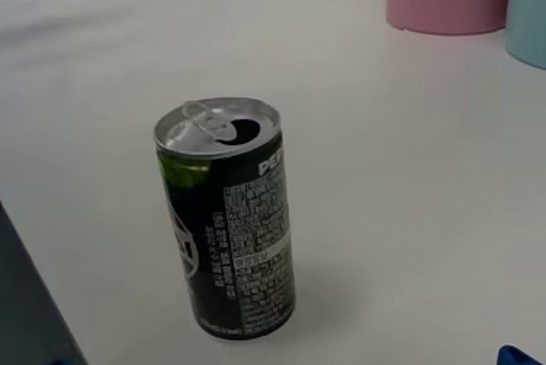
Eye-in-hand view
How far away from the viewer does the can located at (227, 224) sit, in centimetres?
23.1

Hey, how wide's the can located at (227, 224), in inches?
2.0

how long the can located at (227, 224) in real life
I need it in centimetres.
11.2

